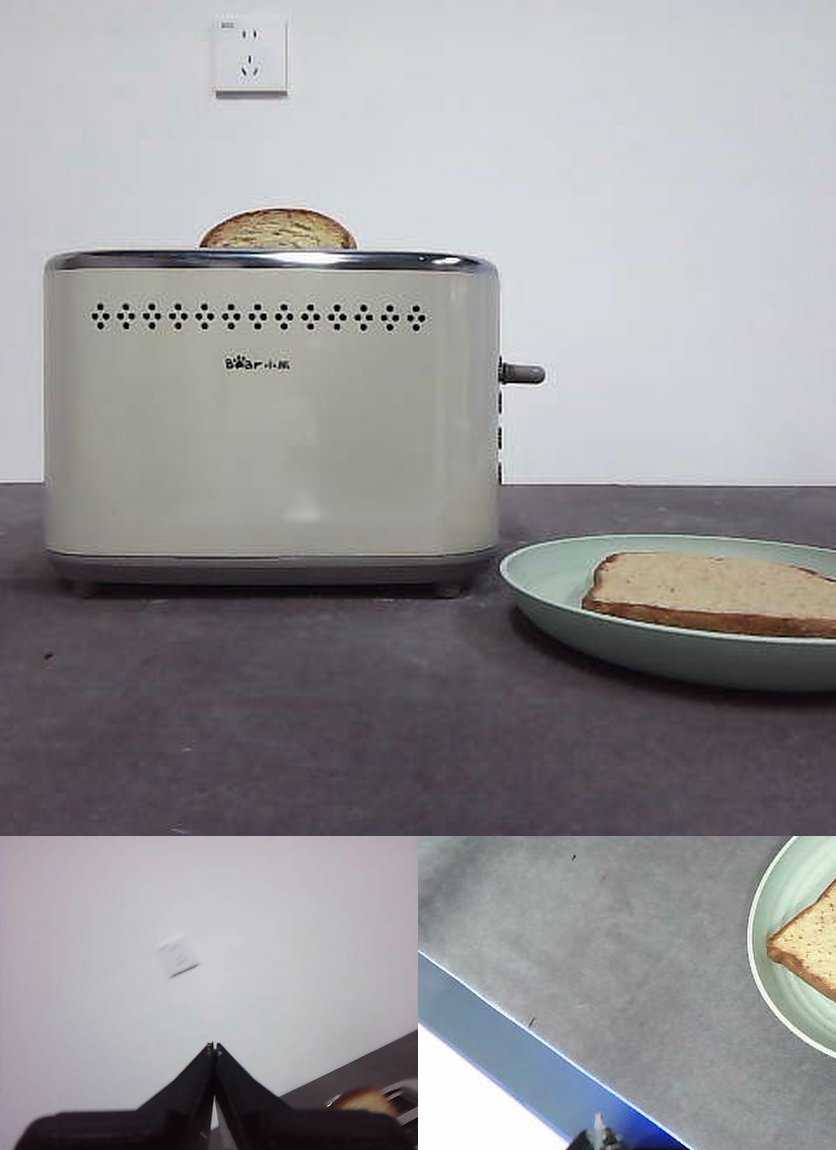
Align with the plate @ column 809, row 856: left or right?
A: left
B: right
Answer: B
Project the fingertip-to-plate @ column 809, row 856 vector onto the approach axis: how long is it?
A: 28.1 centimeters
B: 13.6 centimeters
Answer: A
